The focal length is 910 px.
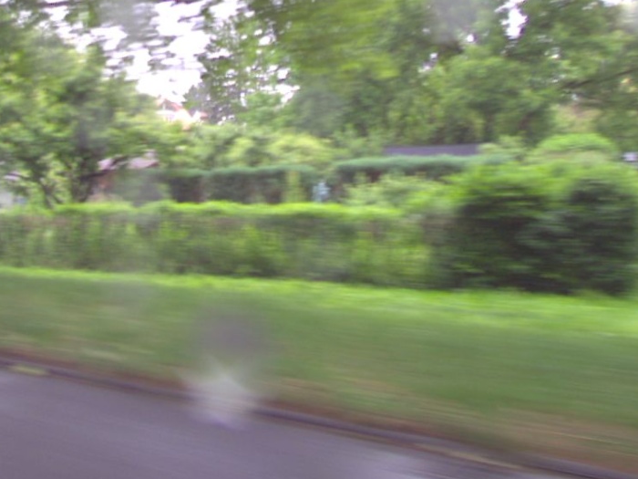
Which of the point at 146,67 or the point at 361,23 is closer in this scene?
the point at 361,23

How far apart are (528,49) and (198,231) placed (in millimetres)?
23433

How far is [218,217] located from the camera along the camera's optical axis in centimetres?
2356

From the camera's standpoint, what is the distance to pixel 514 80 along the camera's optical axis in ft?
136

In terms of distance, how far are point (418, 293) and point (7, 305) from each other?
11803mm

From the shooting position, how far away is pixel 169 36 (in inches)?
675

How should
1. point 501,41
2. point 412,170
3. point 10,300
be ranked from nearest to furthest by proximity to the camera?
point 10,300 < point 412,170 < point 501,41

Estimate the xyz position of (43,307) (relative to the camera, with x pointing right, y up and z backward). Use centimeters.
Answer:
(-263, -64, -845)

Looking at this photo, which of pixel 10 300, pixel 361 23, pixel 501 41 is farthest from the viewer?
pixel 501 41

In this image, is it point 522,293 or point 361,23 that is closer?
point 361,23

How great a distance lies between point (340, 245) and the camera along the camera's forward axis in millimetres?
21803

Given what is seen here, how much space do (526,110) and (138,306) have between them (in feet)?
114

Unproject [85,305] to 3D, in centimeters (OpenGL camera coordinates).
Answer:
(-233, -65, -890)

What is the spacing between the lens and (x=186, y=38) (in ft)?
53.7

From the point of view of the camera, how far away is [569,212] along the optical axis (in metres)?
19.1

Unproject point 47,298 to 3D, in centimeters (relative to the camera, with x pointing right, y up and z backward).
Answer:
(-284, -62, -928)

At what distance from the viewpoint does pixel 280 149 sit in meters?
37.4

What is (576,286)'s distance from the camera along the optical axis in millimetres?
19327

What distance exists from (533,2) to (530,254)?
23.8 meters

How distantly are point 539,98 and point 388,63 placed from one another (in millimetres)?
25390

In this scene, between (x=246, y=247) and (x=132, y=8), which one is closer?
(x=132, y=8)

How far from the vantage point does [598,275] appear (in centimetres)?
1922

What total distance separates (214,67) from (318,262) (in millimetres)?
7126
